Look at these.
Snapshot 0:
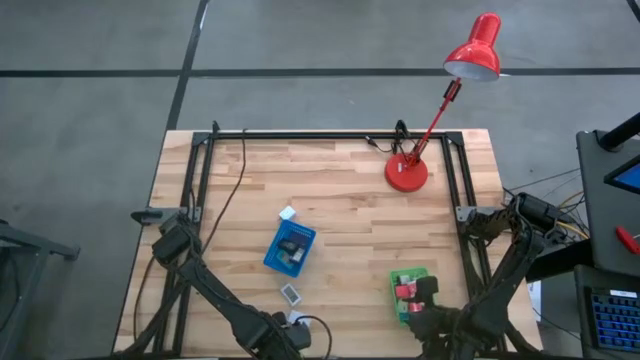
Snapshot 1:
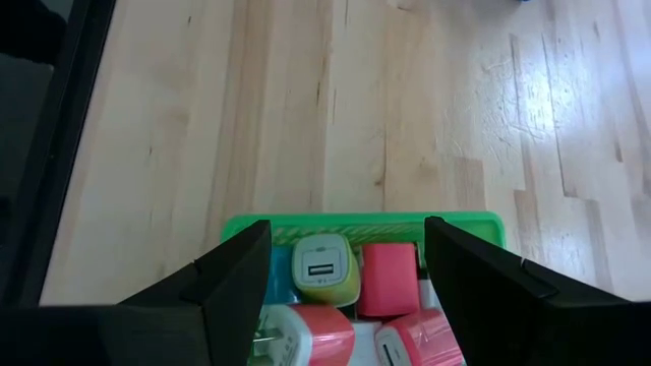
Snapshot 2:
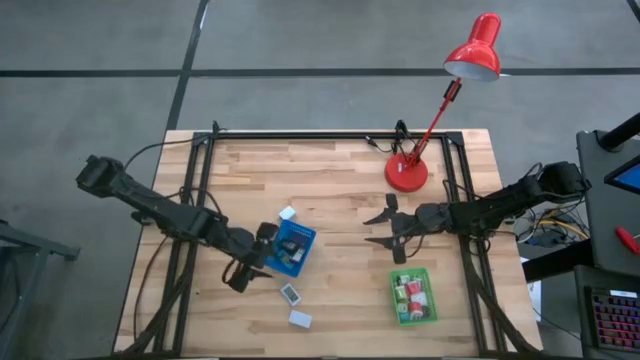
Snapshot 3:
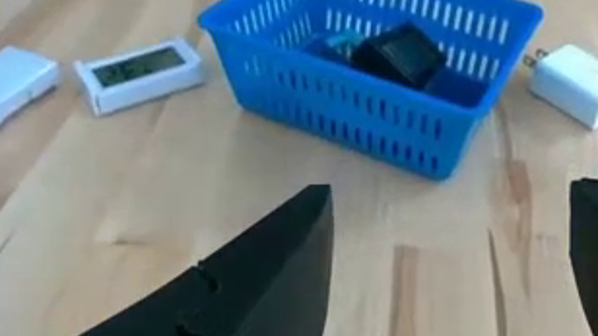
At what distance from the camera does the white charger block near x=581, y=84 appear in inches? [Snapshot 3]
13.1
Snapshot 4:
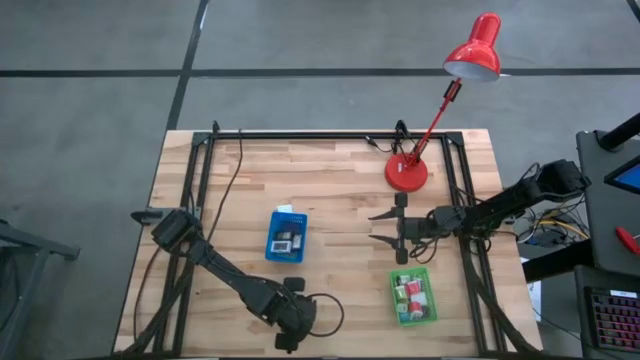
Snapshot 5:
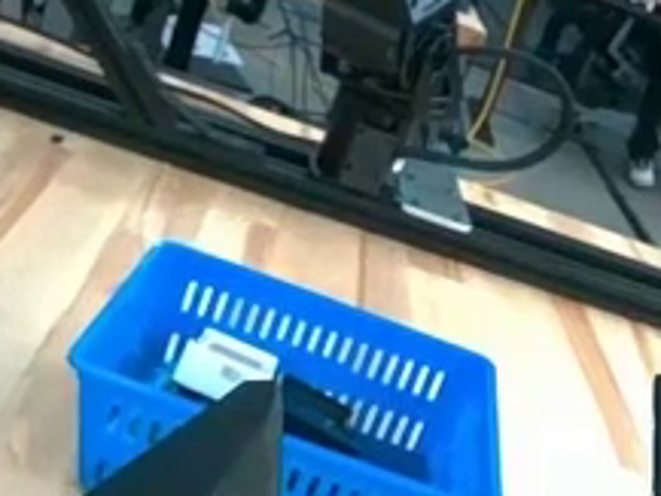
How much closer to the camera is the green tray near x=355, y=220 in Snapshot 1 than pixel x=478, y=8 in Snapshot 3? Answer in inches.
7.1
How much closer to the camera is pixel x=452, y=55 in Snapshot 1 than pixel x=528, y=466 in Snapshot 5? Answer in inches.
7.2
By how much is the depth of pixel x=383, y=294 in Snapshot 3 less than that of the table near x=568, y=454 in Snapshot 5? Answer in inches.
8.8
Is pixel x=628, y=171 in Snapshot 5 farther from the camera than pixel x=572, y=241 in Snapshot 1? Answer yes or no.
Yes
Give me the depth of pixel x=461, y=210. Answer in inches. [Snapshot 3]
11.8
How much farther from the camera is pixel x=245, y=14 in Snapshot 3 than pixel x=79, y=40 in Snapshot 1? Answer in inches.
6.1
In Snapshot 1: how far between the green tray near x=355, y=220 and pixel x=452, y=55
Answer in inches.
7.9
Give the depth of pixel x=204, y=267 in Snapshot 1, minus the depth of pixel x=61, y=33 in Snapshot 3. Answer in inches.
-13.7
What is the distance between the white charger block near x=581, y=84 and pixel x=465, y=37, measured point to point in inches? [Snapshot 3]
2.8
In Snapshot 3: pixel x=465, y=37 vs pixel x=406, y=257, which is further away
pixel x=465, y=37
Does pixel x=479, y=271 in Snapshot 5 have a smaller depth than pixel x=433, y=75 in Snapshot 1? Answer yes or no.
No
